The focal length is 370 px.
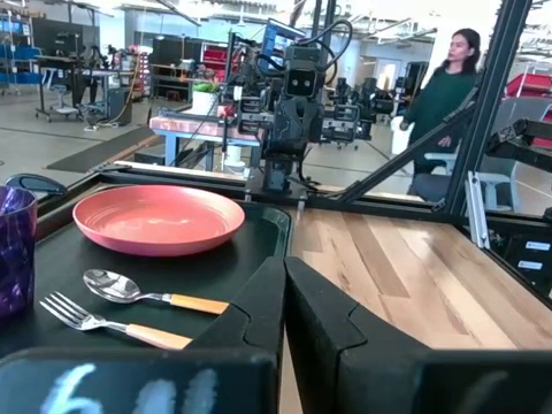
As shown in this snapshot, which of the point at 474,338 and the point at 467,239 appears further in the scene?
the point at 467,239

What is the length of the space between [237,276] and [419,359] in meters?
0.449

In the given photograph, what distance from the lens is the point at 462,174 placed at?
0.746 m

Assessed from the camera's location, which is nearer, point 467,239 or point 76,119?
point 467,239

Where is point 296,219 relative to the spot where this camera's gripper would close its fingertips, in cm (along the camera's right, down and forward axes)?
(3.4, 0.3, 59.6)

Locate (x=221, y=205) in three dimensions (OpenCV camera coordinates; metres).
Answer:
(-0.096, -0.003, 0.644)

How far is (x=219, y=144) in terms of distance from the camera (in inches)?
79.17

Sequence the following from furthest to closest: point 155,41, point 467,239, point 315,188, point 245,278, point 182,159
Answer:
point 155,41 > point 182,159 > point 315,188 > point 467,239 > point 245,278

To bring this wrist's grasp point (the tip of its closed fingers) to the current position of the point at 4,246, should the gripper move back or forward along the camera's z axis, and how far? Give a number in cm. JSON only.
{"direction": "forward", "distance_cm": 20.5}

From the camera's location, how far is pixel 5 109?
505.4cm

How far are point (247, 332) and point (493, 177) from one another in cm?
237.2

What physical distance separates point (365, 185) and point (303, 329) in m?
0.732

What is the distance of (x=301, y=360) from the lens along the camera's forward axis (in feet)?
0.271

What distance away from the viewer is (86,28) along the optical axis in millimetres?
4588

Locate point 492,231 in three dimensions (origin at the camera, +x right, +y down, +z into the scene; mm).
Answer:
(442, 51, 786)

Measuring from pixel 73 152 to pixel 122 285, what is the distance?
3.884m

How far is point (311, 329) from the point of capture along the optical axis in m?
0.076

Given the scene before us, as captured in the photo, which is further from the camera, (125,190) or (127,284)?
(125,190)

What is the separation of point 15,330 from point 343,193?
618mm

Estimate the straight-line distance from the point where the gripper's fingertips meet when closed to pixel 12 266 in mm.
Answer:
332

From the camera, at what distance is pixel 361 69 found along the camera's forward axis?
4579 mm

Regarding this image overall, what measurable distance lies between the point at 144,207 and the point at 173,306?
11.38 inches

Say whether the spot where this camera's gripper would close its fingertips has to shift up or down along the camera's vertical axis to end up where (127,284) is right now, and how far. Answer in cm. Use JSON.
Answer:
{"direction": "down", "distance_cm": 6.8}

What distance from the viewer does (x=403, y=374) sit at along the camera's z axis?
0.139 feet

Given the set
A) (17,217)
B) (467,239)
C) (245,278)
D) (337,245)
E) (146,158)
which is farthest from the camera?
(146,158)

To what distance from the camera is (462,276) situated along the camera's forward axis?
56.0 centimetres

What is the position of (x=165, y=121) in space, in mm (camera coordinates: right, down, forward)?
(-539, -415, 1775)
